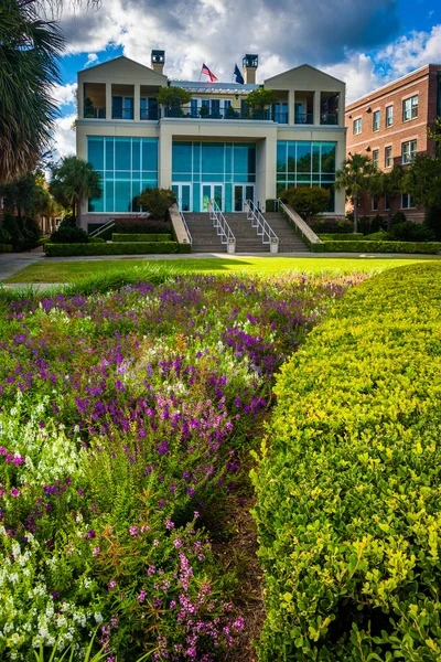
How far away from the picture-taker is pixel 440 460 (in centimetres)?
192

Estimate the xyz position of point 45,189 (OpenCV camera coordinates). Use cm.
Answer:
(-1922, -1558, 6575)

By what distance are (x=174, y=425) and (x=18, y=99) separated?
14.4 metres

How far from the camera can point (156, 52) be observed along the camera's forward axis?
4988 centimetres

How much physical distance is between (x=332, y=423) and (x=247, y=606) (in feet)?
2.80

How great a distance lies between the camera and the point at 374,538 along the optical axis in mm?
1567

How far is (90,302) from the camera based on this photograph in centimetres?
741

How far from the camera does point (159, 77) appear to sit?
147 ft

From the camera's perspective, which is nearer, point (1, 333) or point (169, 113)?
point (1, 333)

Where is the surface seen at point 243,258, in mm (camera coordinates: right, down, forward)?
(964, -3080, 25500)

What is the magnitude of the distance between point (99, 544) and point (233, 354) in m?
2.83

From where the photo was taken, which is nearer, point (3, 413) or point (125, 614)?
point (125, 614)

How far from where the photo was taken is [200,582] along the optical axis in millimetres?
2170

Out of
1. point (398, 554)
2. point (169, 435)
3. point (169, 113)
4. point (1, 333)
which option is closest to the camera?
point (398, 554)

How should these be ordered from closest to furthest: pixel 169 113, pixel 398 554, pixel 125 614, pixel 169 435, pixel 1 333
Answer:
pixel 398 554, pixel 125 614, pixel 169 435, pixel 1 333, pixel 169 113

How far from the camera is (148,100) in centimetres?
4672

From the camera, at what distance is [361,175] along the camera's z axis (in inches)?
1716

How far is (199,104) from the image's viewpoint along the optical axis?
162ft

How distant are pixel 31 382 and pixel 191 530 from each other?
218 cm

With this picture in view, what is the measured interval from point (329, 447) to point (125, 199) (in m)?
43.2

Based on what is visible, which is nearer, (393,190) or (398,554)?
(398,554)

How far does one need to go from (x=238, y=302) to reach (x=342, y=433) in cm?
522

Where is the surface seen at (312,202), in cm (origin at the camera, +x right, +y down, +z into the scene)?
(617, -861, 4009)
